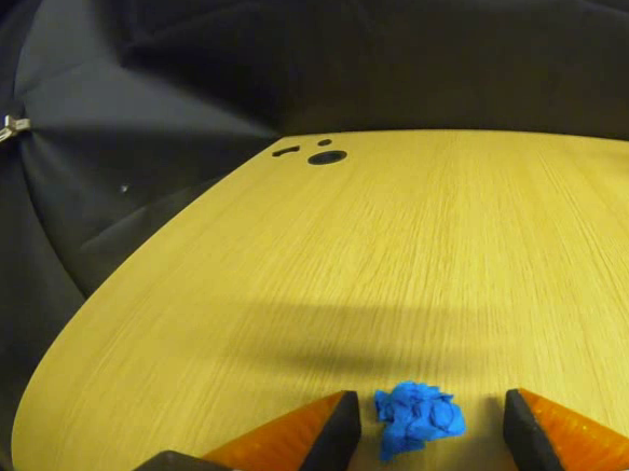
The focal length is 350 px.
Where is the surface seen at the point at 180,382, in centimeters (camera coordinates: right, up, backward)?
(-8.4, -9.0, -17.4)

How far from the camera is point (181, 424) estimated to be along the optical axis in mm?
148

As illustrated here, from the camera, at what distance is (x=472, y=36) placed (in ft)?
1.146

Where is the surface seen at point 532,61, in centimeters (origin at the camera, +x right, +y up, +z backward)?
(26.4, 27.7, -34.0)

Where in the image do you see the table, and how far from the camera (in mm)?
(450, 255), 222 mm

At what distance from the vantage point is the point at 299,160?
469 mm

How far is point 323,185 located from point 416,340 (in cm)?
24.2

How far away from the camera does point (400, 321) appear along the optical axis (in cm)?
18.1

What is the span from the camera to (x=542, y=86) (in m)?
0.361

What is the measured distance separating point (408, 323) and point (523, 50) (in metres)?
0.428

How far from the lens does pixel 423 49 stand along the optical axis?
1.271ft

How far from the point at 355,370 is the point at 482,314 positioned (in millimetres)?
79

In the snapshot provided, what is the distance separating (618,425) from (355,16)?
534 mm

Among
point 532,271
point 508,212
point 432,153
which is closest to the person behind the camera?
point 532,271

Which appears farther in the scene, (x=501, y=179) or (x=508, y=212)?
(x=501, y=179)

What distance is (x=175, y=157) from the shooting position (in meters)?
0.552

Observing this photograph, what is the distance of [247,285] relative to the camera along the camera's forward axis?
242 mm

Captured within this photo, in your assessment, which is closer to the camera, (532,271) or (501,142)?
(532,271)
